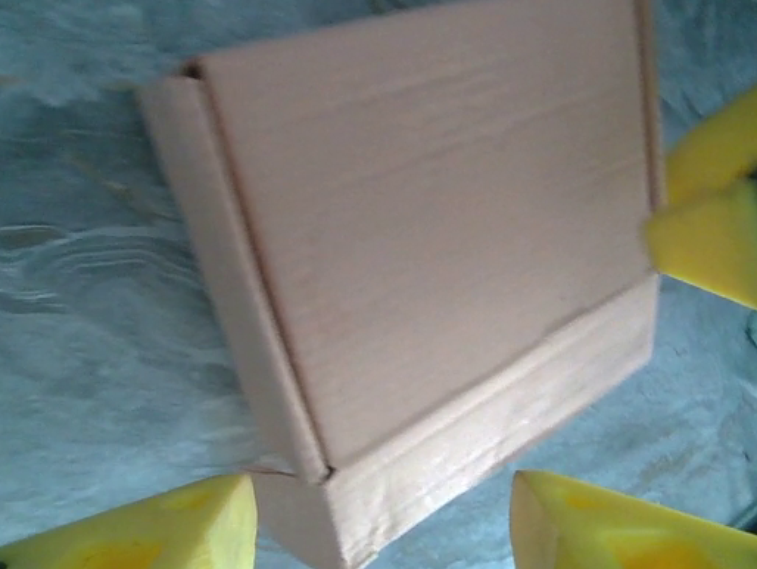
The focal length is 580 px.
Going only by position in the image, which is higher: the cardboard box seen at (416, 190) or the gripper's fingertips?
The cardboard box seen at (416, 190) is higher in the image.
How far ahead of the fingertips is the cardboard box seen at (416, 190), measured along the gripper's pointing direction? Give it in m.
The approach depth from the fingertips to the cardboard box seen at (416, 190) is about 0.073 m.
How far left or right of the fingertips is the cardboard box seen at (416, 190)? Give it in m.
The off-center distance of the cardboard box seen at (416, 190) from the gripper centerline is 0.009 m right.
